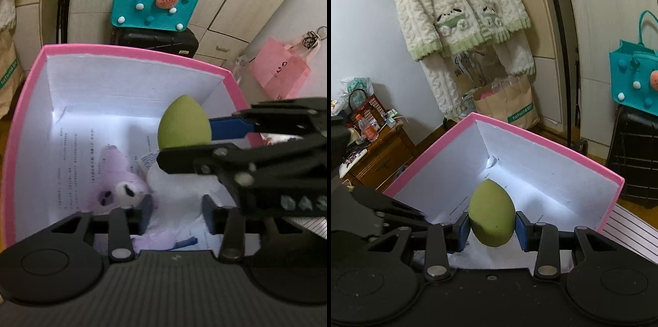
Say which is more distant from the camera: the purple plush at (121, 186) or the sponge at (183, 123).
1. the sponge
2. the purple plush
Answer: 2
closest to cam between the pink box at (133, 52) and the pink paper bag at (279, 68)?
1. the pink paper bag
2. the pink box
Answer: 2
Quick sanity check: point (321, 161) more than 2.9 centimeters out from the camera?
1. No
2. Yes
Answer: 2
